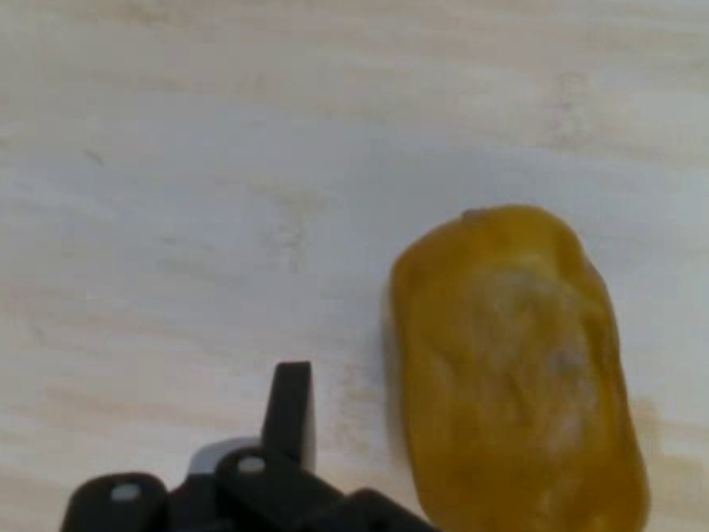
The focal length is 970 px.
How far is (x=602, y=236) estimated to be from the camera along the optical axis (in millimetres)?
271

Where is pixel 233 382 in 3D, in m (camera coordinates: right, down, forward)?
(-0.034, 0.033, 0.277)

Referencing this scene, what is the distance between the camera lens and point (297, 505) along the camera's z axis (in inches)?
4.75

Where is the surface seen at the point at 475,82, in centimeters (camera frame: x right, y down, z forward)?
(3.5, -5.4, 28.2)

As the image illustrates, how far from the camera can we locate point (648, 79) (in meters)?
0.276

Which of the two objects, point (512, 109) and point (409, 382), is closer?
point (409, 382)

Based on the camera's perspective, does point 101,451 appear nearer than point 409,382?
No

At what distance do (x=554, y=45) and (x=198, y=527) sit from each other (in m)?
0.201

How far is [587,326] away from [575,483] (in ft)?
0.114

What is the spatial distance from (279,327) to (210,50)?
0.088 metres

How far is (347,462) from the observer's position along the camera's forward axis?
0.270m

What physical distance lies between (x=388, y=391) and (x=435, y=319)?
50mm

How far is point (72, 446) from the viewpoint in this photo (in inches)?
11.00

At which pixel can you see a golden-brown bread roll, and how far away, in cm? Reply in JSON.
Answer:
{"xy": [518, 377], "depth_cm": 22.1}

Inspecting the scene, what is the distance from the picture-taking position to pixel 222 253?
0.283 meters

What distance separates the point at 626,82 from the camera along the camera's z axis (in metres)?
0.277

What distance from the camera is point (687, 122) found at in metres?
0.273

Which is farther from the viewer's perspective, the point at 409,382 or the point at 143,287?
the point at 143,287
